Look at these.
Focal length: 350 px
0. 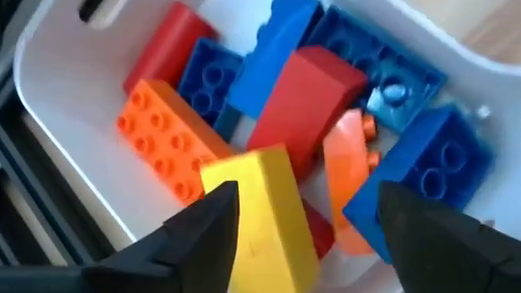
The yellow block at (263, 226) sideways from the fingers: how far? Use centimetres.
1.5 cm to the left
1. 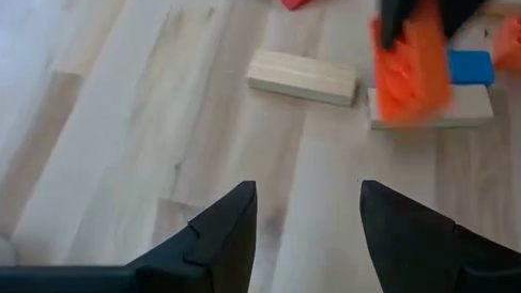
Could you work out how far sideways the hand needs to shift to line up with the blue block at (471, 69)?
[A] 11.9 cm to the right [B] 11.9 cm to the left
A
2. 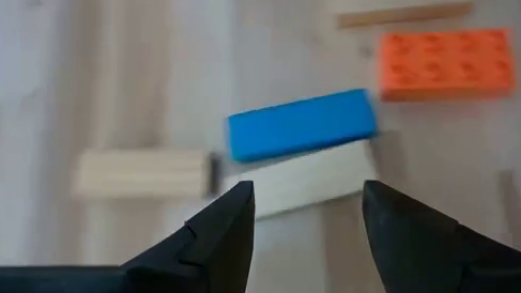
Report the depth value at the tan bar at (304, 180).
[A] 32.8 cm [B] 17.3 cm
B
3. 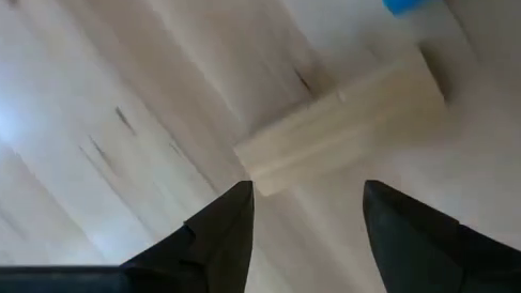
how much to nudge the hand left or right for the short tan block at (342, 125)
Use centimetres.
1.3 cm to the right
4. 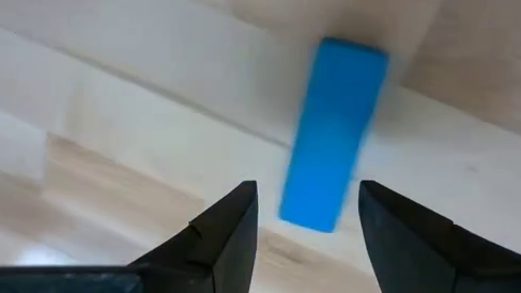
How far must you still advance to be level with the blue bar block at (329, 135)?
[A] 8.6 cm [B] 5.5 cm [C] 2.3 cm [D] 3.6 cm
C
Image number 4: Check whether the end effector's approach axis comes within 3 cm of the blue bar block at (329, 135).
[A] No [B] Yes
B
